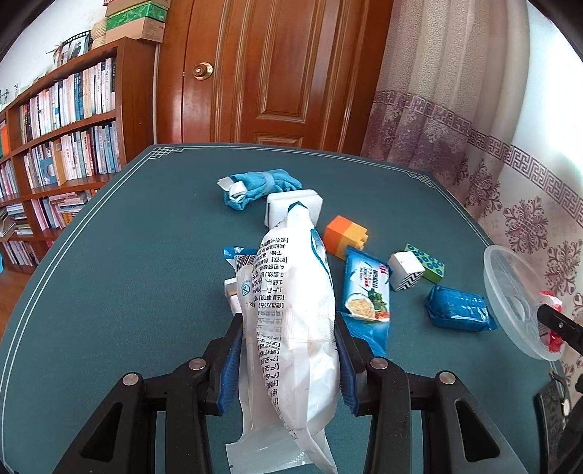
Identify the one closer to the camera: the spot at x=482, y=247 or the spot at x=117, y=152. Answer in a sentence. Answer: Of the spot at x=482, y=247 and the spot at x=117, y=152, the one in front from the camera's view is the spot at x=482, y=247.
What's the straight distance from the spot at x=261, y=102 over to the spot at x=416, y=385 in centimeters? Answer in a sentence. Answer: The real-world distance between the spot at x=261, y=102 and the spot at x=416, y=385 is approximately 91.4cm.
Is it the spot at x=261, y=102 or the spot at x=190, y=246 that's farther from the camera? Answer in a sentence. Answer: In this photo, of the spot at x=261, y=102 and the spot at x=190, y=246, the more distant one is the spot at x=261, y=102.
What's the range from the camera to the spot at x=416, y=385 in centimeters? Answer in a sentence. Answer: In camera coordinates, the spot at x=416, y=385 has a depth of 6.4cm.
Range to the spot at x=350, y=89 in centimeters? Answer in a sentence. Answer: The spot at x=350, y=89 has a depth from the camera of 76.0cm.
